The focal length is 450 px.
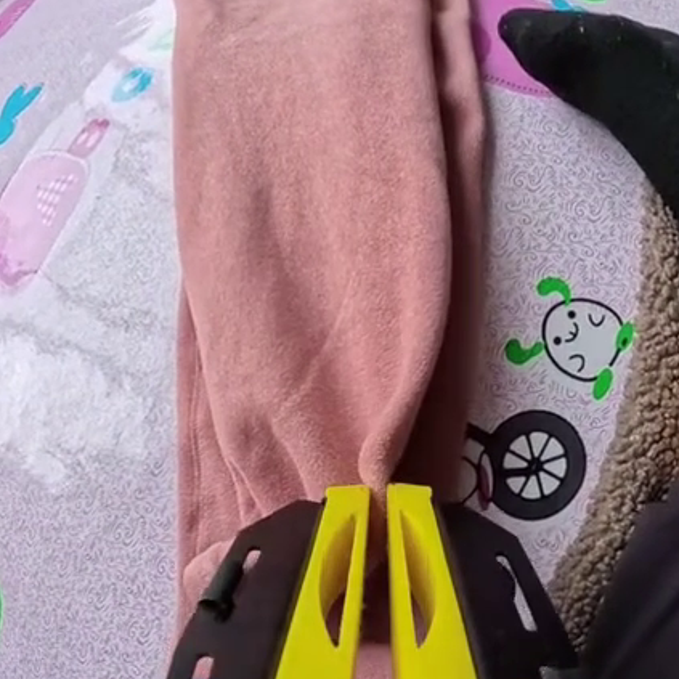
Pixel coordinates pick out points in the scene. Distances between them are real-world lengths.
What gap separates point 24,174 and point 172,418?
12.08 inches

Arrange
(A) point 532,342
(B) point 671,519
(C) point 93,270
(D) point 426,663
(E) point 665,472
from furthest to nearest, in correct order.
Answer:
(C) point 93,270
(A) point 532,342
(E) point 665,472
(B) point 671,519
(D) point 426,663

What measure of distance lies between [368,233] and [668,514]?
19.8 cm

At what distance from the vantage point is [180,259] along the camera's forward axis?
27.4 centimetres

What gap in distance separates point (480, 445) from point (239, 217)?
19.1 centimetres

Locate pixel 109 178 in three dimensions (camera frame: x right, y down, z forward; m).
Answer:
(-0.172, -0.134, 0.328)

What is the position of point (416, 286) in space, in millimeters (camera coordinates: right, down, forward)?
(36, -26, 221)

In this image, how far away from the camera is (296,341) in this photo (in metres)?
0.23

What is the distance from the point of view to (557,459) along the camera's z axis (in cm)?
20.7

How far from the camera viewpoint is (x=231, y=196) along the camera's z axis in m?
0.28

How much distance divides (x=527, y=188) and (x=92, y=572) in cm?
35.4

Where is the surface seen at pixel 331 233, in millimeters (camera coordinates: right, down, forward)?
(-5, -60, 259)

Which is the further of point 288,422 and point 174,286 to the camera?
point 174,286

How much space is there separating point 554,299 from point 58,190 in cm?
37.7

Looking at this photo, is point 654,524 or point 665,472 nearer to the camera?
point 654,524

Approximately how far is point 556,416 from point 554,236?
101 millimetres

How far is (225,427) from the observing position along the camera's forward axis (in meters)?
0.22

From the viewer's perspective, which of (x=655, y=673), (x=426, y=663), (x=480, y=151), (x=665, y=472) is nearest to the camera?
(x=426, y=663)

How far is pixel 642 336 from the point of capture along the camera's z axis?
190 millimetres

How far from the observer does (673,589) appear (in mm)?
116

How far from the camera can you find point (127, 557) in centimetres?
23.7

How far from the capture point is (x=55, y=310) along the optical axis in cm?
30.3

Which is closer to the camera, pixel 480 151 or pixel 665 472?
pixel 665 472
